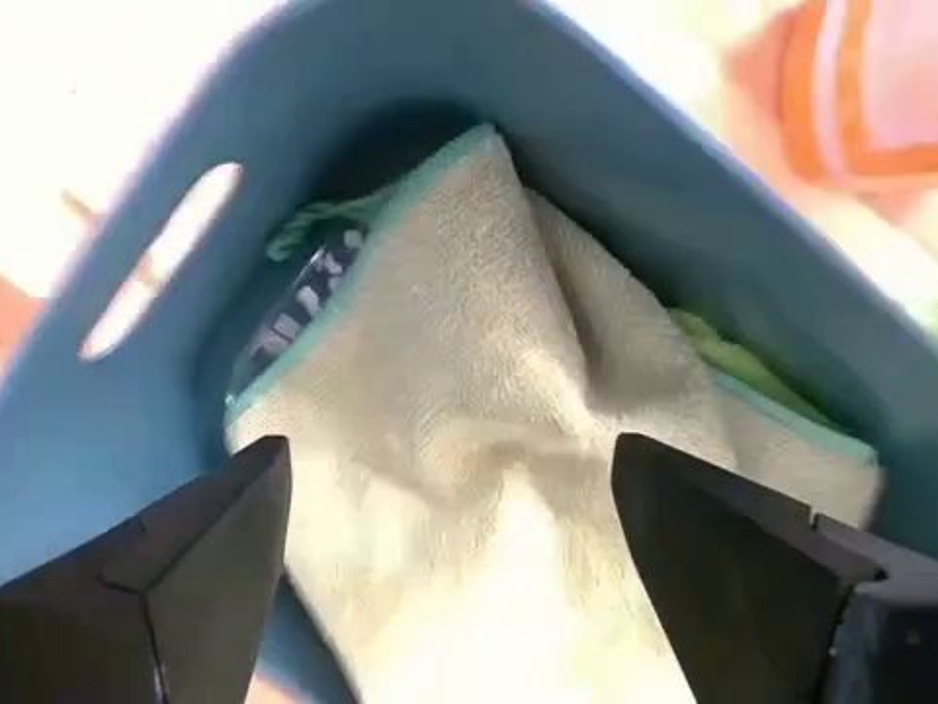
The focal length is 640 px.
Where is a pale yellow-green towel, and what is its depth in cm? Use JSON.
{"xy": [507, 370], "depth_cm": 17.8}
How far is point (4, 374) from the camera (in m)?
0.146
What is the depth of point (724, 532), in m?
0.075
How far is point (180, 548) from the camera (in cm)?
6.6
